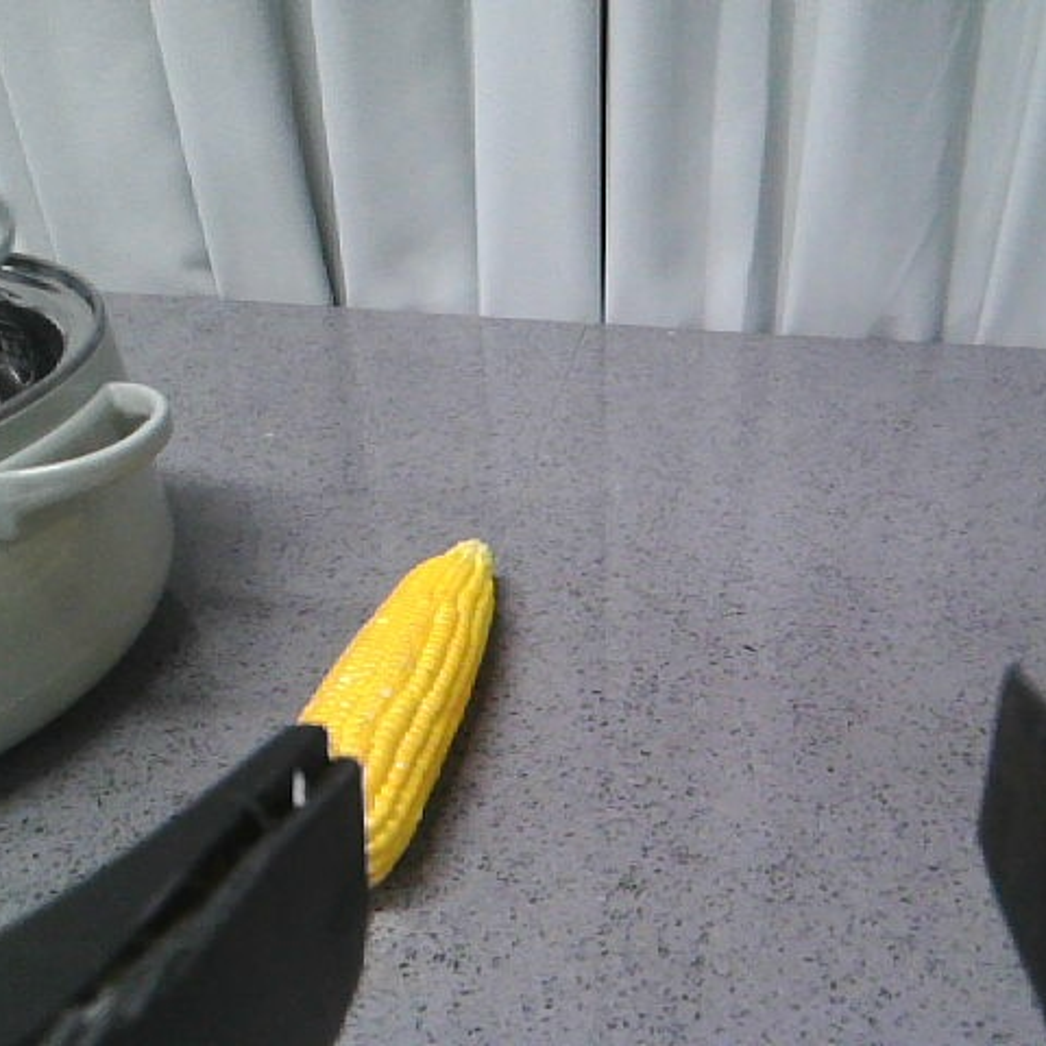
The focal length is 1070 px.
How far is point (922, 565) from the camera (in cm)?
52.2
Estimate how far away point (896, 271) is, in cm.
73.0
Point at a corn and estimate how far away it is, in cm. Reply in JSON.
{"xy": [388, 702], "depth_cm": 36.3}
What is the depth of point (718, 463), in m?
0.602
